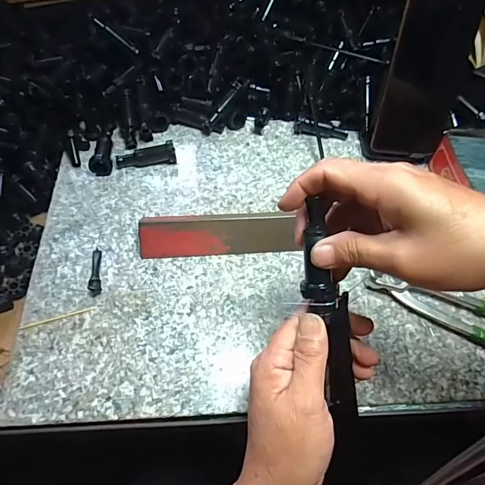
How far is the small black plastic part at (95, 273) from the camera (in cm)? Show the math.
Edge pixels: (95, 249), (95, 296)
Actual span ≈ 4.5 cm
Span in the image = 296 - 249 = 47 px
Focal length ≈ 390 px
Depth = focal length * actual span / span in the image = 390 * 4.5 / 47 = 37.3 cm
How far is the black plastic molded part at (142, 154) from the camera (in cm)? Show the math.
Edge pixels: (115, 160), (175, 151)
Actual span ≈ 6.8 cm
Span in the image = sqrt((175 - 115)^2 + (160 - 151)^2) = 61 px
Depth = focal length * actual span / span in the image = 390 * 6.8 / 61 = 43.5 cm
